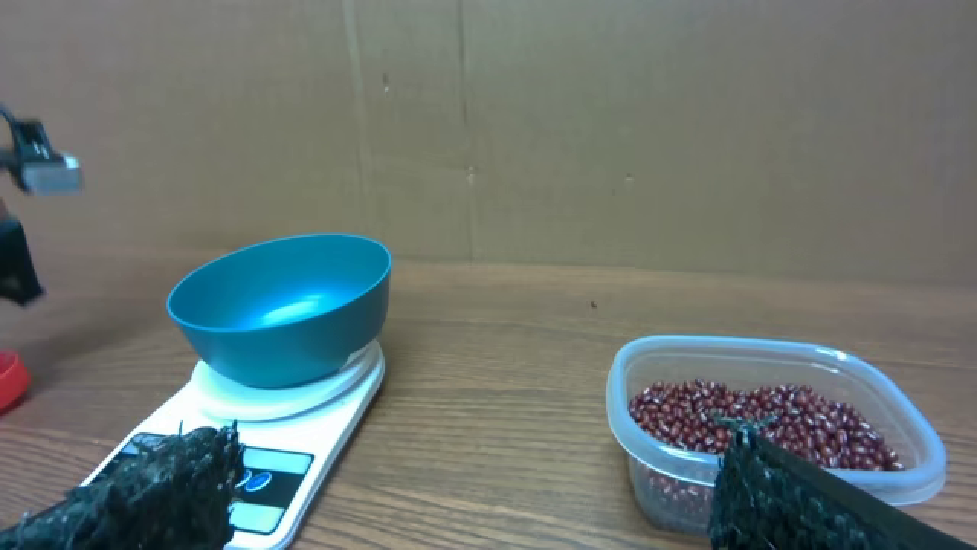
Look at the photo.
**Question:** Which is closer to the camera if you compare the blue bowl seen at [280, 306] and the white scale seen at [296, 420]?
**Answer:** white scale

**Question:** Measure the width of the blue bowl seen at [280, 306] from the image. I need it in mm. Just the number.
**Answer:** 138

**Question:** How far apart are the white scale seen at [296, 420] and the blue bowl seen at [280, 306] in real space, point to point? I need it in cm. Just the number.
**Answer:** 14

